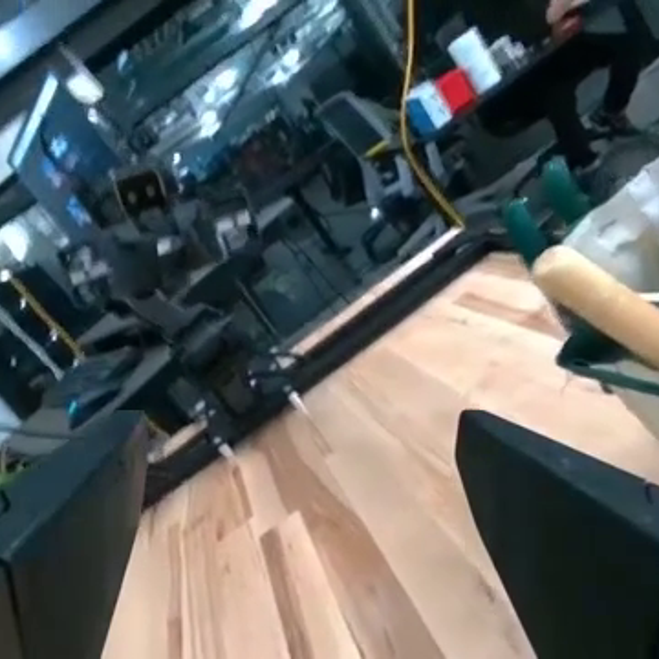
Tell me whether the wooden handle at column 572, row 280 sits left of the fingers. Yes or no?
No.

